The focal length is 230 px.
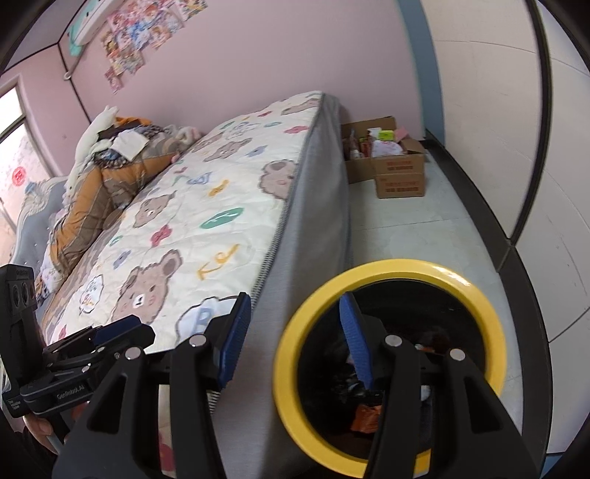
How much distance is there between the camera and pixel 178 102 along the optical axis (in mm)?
1415

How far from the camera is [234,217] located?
0.446 metres

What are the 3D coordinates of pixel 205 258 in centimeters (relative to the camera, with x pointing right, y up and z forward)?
(-16.1, -3.3, 38.1)

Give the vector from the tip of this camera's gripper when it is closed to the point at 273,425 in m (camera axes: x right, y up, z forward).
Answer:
(-0.027, -0.173, 0.060)

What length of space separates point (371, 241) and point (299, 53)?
126.9cm

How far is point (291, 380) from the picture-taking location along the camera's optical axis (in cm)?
22.4

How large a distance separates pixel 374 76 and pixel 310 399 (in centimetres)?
164.8

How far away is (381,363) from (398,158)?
1151 mm

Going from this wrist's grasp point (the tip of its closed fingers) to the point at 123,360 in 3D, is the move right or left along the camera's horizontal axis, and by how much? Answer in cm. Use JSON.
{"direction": "left", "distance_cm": 6.8}

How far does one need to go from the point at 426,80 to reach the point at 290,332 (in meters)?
1.487

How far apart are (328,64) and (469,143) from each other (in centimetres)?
100.2

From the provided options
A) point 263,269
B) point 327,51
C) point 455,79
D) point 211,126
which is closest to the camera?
point 263,269

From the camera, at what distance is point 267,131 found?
2.792ft

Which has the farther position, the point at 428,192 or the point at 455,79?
the point at 428,192

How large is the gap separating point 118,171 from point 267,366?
146.4 cm

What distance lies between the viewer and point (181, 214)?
0.578 m

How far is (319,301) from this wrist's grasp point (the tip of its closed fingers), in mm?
163

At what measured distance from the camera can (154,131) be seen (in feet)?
4.054

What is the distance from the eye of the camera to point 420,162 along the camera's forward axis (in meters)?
0.984

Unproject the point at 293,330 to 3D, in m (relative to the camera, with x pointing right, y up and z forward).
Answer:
(-0.004, -0.113, 0.264)

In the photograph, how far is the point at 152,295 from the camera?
0.363 meters

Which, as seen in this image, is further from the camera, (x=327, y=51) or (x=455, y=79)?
(x=327, y=51)

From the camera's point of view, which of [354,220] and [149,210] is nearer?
[149,210]

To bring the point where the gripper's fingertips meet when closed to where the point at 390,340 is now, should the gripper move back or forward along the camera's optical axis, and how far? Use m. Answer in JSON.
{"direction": "back", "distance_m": 0.052}

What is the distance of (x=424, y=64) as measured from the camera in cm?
84.2

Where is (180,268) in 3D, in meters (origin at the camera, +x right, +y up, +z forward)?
(-0.218, -0.054, 0.387)

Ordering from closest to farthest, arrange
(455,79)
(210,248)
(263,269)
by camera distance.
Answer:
(263,269)
(210,248)
(455,79)
